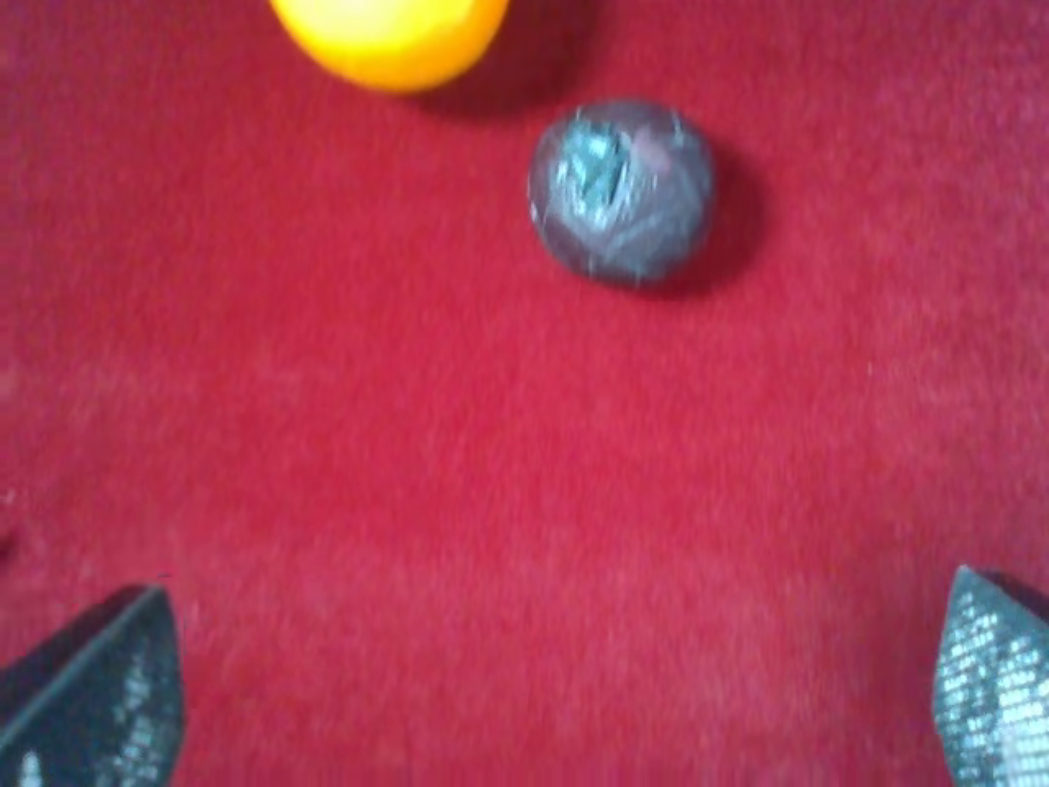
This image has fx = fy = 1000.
To reach the wrinkly dark ball, does the orange at (384, 45) need to go left or right, judging by the image?
Right.
Is the wrinkly dark ball broader than 10 centimeters?
No.
From the orange at (384, 45), is the wrinkly dark ball down or up in the frame?
Down.
